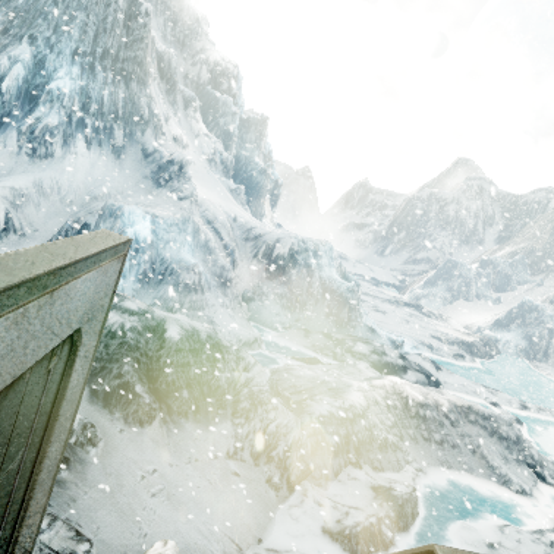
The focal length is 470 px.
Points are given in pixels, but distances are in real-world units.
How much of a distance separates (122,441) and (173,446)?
1.19m

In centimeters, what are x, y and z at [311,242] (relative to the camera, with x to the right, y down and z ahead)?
(247, -239, 3150)

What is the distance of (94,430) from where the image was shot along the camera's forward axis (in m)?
9.99

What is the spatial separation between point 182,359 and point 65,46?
2232 centimetres

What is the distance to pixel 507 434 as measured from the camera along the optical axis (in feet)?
59.0

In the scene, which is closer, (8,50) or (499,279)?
(8,50)

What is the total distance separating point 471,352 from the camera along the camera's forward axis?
3866 centimetres

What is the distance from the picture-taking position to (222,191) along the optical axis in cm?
3583

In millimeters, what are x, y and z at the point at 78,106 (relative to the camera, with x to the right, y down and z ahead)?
(-10792, -9493, 26588)

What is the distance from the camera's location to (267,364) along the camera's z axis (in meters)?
20.9

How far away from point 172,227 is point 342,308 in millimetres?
12309

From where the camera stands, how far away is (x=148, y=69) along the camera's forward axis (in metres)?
30.8

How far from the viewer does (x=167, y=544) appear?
780 cm

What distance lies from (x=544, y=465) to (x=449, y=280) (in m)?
47.5

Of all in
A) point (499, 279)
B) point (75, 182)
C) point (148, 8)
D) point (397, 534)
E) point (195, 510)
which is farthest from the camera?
point (499, 279)

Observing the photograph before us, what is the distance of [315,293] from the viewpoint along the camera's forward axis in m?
29.7

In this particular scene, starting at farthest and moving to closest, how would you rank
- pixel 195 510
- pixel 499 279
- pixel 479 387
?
pixel 499 279, pixel 479 387, pixel 195 510

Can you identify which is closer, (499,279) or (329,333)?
(329,333)

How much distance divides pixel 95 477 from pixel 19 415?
8.55 m

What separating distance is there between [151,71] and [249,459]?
2988cm

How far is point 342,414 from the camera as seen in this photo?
14.7 m

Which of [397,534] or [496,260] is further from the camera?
[496,260]

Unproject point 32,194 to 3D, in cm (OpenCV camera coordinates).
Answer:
(-1134, -398, 2314)
